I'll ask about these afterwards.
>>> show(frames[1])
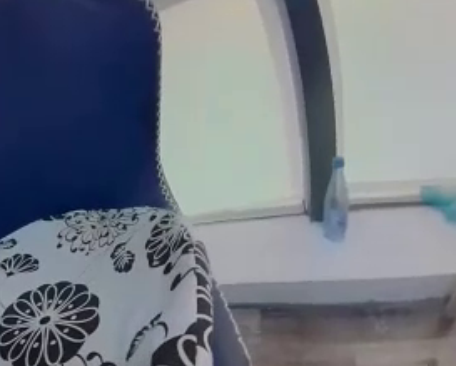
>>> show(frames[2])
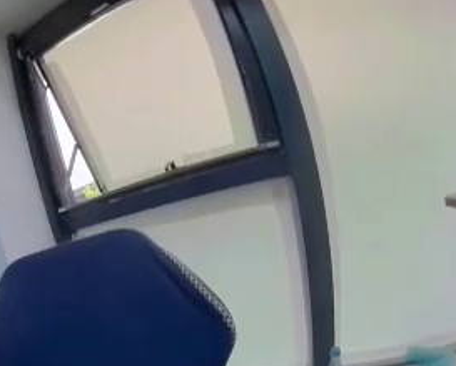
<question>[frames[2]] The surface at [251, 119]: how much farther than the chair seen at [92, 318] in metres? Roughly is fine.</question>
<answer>My estimate is 0.55 m.</answer>
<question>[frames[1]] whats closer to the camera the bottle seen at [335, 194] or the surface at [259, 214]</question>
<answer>The bottle seen at [335, 194], by the look of it.</answer>
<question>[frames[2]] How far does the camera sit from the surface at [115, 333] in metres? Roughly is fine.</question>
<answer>0.31 m from the camera.</answer>
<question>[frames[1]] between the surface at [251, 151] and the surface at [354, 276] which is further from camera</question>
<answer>I'd go with the surface at [251, 151].</answer>
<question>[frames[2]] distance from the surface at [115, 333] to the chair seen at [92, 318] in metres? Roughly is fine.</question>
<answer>Roughly 0.05 m in a straight line.</answer>
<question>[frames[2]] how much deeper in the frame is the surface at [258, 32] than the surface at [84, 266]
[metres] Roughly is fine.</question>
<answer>By about 0.41 m.</answer>
